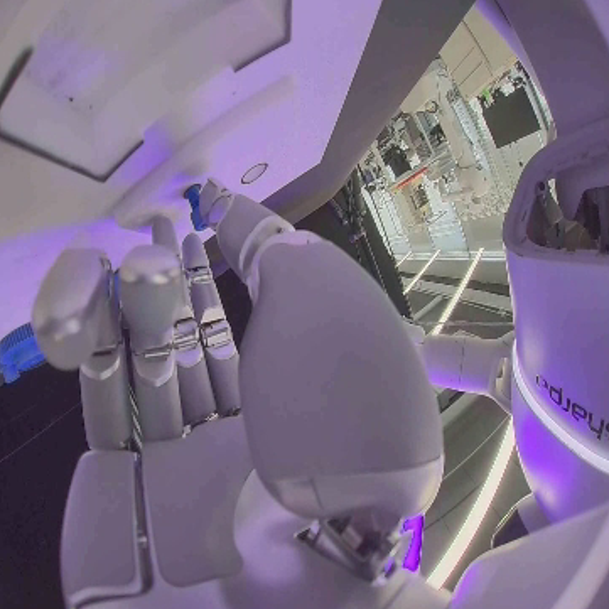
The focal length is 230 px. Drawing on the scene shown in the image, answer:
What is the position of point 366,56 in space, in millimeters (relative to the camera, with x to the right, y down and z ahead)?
(46, -121, 107)

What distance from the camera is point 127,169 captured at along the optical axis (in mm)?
69

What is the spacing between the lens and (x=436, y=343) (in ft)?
1.519

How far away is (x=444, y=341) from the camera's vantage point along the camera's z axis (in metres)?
0.451

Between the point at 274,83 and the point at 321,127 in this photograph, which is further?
the point at 321,127

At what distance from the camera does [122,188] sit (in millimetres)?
75

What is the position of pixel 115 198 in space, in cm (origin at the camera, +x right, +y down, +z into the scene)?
(-8.7, -3.9, 7.7)

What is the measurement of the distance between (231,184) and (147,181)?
0.229ft

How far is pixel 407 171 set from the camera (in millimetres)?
2800

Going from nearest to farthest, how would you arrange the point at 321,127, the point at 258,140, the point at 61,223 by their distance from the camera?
the point at 61,223 → the point at 258,140 → the point at 321,127

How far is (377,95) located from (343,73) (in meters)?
0.085

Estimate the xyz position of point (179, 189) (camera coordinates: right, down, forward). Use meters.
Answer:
(-0.070, -0.052, 0.108)

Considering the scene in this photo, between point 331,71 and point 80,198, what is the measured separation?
13.9 centimetres

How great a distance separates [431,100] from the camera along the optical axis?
169.6 centimetres

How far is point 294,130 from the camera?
0.454 ft

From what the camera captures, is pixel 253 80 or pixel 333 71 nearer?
pixel 253 80

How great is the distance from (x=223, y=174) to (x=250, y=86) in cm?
5.8

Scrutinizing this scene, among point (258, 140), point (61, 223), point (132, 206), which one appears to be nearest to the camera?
point (61, 223)

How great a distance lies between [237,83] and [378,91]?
158mm

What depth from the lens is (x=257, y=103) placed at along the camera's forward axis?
8.9 centimetres

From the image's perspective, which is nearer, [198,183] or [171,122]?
[171,122]

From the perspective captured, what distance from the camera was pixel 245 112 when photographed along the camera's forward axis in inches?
3.49

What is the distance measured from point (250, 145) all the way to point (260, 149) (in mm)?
15
